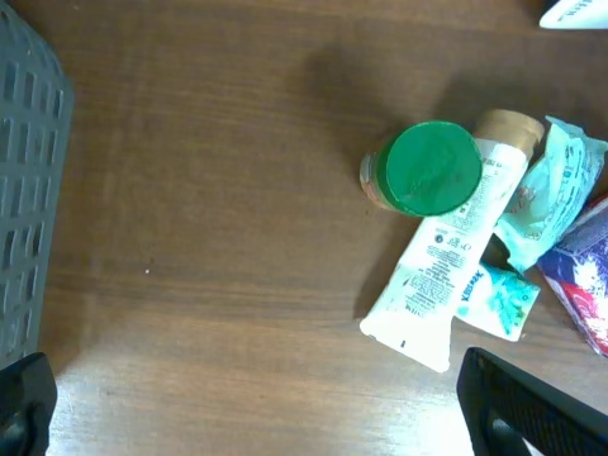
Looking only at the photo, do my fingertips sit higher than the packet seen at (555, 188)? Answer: no
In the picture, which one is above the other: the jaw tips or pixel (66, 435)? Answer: the jaw tips
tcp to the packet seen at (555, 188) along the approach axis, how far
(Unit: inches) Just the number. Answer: 8.8
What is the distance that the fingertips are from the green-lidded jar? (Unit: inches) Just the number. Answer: 8.8
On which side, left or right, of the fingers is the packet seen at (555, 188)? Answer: right
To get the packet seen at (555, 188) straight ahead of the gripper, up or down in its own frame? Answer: down
